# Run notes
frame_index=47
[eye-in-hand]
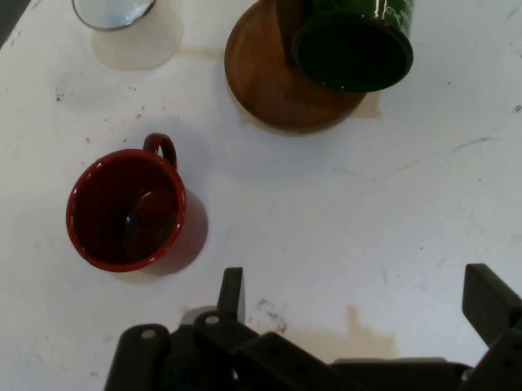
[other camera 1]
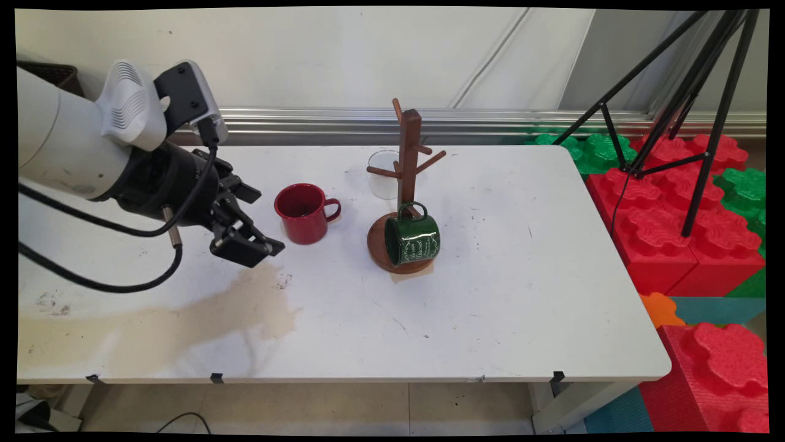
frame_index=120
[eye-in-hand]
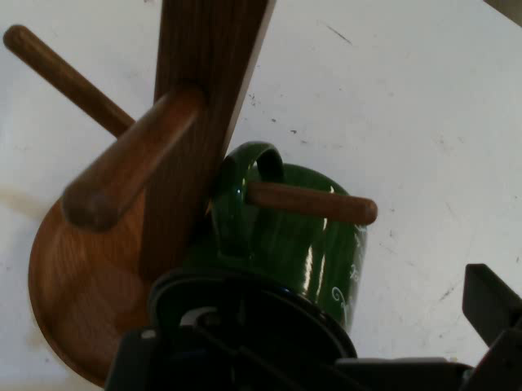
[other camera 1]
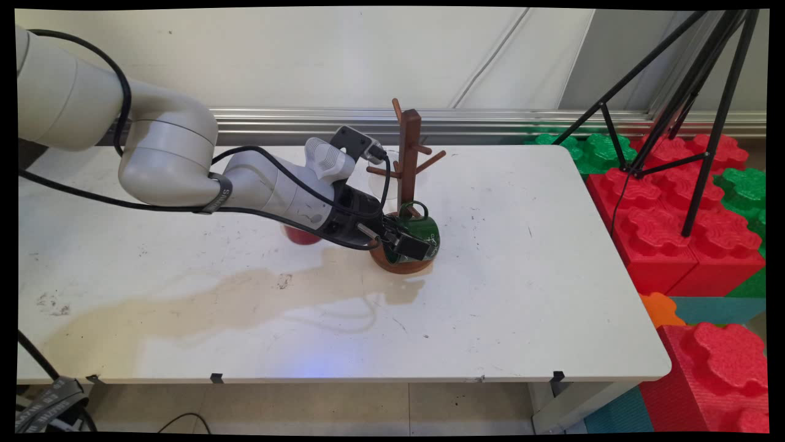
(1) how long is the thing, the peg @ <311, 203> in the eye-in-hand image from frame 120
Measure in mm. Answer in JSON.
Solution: {"estimate_mm": 45}
